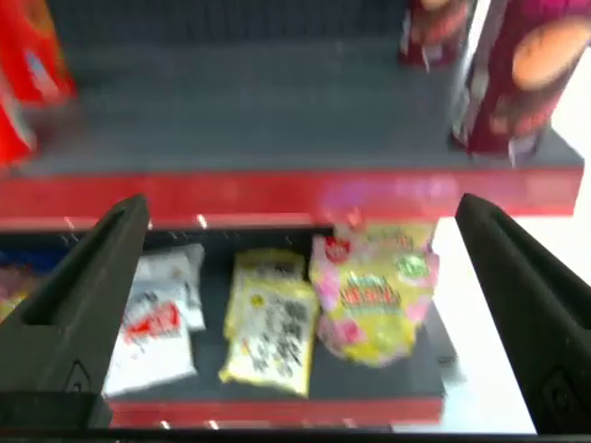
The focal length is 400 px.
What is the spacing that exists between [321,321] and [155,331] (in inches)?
10.68

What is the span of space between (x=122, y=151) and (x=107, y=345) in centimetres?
27.0

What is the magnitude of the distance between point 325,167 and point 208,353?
18.21 inches

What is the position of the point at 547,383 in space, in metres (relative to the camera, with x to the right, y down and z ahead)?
(0.051, 0.033, 0.086)

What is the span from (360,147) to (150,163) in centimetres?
16.8

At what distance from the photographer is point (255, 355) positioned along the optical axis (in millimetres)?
639

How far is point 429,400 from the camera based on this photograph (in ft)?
2.101

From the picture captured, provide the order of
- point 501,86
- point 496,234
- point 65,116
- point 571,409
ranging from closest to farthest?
point 571,409, point 496,234, point 501,86, point 65,116

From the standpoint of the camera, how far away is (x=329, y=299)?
60.6 centimetres

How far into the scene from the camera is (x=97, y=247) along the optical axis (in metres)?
0.098

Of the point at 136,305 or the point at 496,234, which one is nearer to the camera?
the point at 496,234

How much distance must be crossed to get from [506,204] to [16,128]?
1.282 feet

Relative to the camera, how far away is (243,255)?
800mm

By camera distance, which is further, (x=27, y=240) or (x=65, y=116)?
(x=27, y=240)

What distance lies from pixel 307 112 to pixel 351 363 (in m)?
0.446

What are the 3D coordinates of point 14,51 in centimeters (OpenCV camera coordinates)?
(-26.7, -16.2, 36.6)

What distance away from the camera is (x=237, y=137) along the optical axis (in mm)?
347

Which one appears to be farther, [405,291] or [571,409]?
[405,291]

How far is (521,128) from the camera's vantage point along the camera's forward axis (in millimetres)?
298

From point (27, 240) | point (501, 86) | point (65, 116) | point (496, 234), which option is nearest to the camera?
point (496, 234)

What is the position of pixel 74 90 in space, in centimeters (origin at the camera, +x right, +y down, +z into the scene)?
(-24.1, -14.3, 42.6)

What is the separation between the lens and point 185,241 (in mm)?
793

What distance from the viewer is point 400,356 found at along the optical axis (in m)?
0.684
